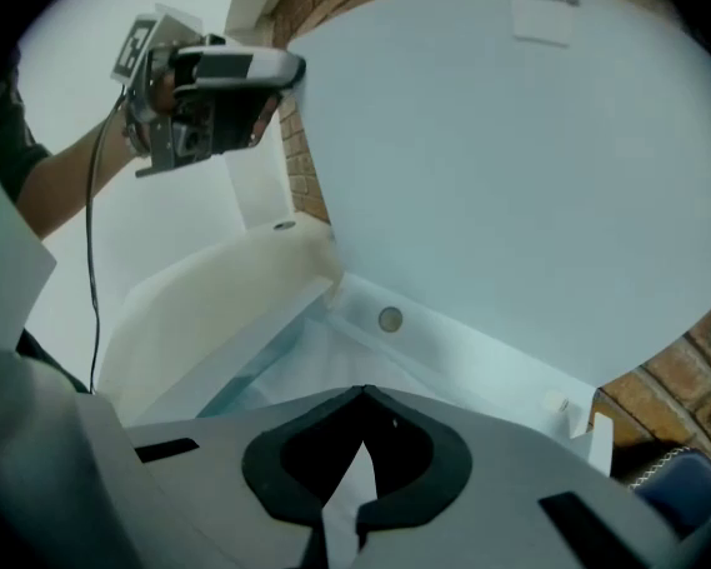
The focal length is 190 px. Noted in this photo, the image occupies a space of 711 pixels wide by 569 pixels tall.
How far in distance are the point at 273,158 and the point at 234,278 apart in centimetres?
49.1

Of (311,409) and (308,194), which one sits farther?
(308,194)

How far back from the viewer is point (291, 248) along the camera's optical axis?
411mm

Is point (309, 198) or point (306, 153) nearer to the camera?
point (306, 153)

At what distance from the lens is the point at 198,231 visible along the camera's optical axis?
22.00 inches

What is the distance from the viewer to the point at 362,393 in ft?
0.297

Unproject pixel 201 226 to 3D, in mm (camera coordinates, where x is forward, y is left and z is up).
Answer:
(559, 546, 211)

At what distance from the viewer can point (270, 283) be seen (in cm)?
31.5

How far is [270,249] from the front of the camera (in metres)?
0.420

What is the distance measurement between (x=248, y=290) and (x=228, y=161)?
52.3cm

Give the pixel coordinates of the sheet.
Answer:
(344, 503)

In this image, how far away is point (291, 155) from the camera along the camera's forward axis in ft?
1.750

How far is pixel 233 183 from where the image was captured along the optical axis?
551 millimetres

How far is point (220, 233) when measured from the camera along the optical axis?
60.9 cm

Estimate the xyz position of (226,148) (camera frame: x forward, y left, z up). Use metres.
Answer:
(0.161, 0.140, 0.150)

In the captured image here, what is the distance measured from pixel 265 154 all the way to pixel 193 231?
14.57 inches

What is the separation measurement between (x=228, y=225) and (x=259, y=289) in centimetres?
48.8
